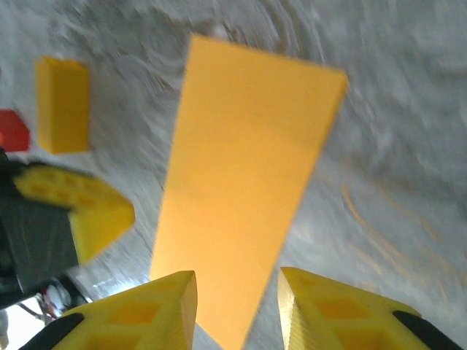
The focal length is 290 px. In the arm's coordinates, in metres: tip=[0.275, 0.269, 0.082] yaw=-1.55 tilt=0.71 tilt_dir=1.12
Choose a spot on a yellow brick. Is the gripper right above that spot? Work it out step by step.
Yellow brick: pixel (62, 80)
Spot straight below the gripper: (317, 228)
Gap right in the image ≈ -0.209 m
Gap up in the image ≈ 0.097 m
Image right, in the arm's axes = (cos(yaw), sin(yaw)) = (cos(-1.55), sin(-1.55)) = (0.021, -1.000)
Image up, in the arm's axes = (-sin(yaw), cos(yaw)) = (1.000, 0.021)
Move = gap right · image right + gap up · image up = -0.209 · (0.021, -1.000) + 0.097 · (1.000, 0.021) = (0.093, 0.211) m
New position = tip + move = (0.275, 0.269) + (0.093, 0.211) = (0.368, 0.480) m
Distance to move = √(0.093² + 0.211²) = 0.231 m
Lined up (within 0.02 m)? 0.231 ≥ 0.02, so no
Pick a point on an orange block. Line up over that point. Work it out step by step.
Orange block: pixel (257, 112)
Spot straight below the gripper: (317, 228)
Gap right in the image ≈ -0.034 m
Gap up in the image ≈ 0.060 m
Image right, in the arm's axes = (cos(yaw), sin(yaw)) = (cos(-1.55), sin(-1.55)) = (0.021, -1.000)
Image up, in the arm's axes = (-sin(yaw), cos(yaw)) = (1.000, 0.021)
Move = gap right · image right + gap up · image up = -0.034 · (0.021, -1.000) + 0.060 · (1.000, 0.021) = (0.059, 0.035) m
New position = tip + move = (0.275, 0.269) + (0.059, 0.035) = (0.334, 0.304) m
Distance to move = √(0.059² + 0.035²) = 0.069 m
Already lined up (within 0.02 m)? 0.069 ≥ 0.02, so no
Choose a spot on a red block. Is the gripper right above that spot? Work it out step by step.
Red block: pixel (13, 130)
Spot straight below the gripper: (317, 228)
Gap right in the image ≈ -0.377 m
Gap up in the image ≈ 0.061 m
Image right, in the arm's axes = (cos(yaw), sin(yaw)) = (cos(-1.55), sin(-1.55)) = (0.021, -1.000)
Image up, in the arm's axes = (-sin(yaw), cos(yaw)) = (1.000, 0.021)
Move = gap right · image right + gap up · image up = -0.377 · (0.021, -1.000) + 0.061 · (1.000, 0.021) = (0.053, 0.378) m
New position = tip + move = (0.275, 0.269) + (0.053, 0.378) = (0.328, 0.647) m
Distance to move = √(0.053² + 0.378²) = 0.382 m
Lined up (within 0.02 m)? 0.382 ≥ 0.02, so no
